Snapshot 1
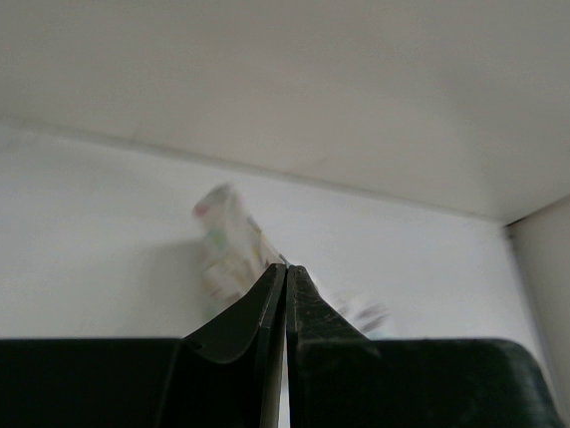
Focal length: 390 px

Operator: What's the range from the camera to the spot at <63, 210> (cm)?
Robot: 48.0 centimetres
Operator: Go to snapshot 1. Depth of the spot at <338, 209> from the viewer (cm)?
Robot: 68.7 centimetres
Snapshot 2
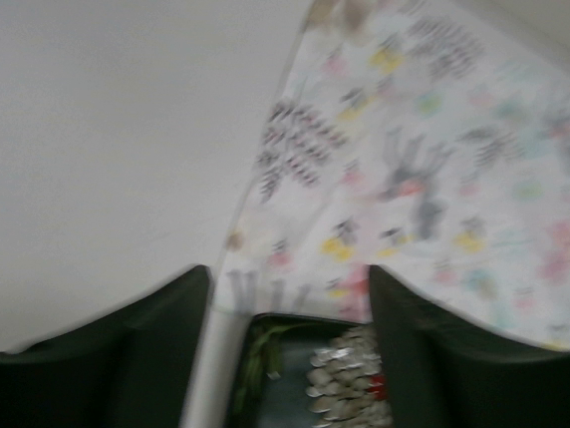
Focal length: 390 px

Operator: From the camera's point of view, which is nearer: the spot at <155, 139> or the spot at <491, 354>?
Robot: The spot at <491, 354>
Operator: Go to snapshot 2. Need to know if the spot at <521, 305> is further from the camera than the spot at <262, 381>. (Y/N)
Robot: Y
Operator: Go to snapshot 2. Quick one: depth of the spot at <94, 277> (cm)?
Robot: 30.8 centimetres
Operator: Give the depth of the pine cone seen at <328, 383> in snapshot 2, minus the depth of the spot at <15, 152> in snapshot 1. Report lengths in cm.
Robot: -15.6 centimetres
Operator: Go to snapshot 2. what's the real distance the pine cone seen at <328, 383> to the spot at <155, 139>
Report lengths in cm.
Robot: 25.7 centimetres
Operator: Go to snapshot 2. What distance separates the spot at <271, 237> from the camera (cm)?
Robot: 34.7 centimetres
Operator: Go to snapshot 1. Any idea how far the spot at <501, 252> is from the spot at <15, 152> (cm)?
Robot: 91.5 centimetres
